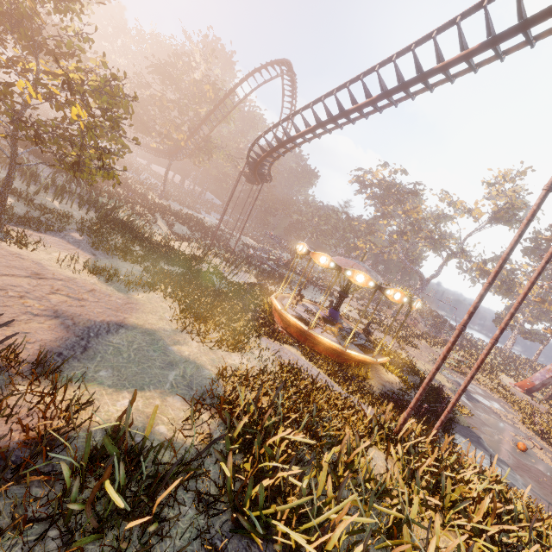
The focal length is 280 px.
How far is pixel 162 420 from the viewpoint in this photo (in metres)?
5.11

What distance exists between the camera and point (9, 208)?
1065cm

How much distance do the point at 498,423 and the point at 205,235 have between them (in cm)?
3275

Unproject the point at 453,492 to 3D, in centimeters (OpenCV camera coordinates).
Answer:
(432, 526, 672)

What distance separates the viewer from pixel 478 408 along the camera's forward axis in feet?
69.1

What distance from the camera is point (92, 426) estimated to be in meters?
4.41

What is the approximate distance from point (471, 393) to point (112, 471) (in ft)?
95.7

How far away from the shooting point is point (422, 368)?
74.6 ft

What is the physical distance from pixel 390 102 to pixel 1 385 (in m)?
17.9

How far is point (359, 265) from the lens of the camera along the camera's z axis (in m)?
15.8

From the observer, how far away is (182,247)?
22281 millimetres

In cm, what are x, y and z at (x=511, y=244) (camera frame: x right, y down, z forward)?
(599, -80, 703)

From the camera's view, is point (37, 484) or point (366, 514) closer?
point (37, 484)

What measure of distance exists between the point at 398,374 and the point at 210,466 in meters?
12.7

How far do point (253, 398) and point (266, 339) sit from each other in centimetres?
686

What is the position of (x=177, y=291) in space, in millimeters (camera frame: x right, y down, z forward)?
(-3992, 610, 11156)

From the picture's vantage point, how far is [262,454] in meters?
4.99

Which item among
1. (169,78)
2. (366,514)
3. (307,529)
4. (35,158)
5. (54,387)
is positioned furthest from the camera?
(169,78)

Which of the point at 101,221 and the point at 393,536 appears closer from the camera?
the point at 393,536

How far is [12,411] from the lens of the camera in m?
3.84

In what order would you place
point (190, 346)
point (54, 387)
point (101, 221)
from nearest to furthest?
point (54, 387), point (190, 346), point (101, 221)

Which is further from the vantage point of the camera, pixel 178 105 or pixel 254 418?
pixel 178 105

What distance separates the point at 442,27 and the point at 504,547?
16.6 metres
